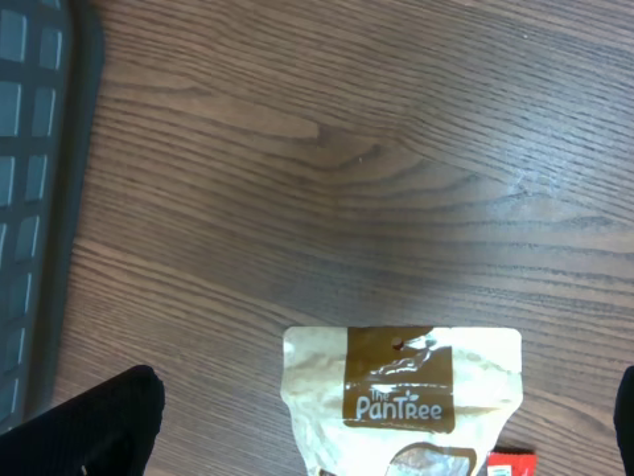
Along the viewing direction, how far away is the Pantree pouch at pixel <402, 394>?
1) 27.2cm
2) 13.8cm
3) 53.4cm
1
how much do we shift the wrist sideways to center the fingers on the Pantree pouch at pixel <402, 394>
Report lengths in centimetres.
right by 1.3cm
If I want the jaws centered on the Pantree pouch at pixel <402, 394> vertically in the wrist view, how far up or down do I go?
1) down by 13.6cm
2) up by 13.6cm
1
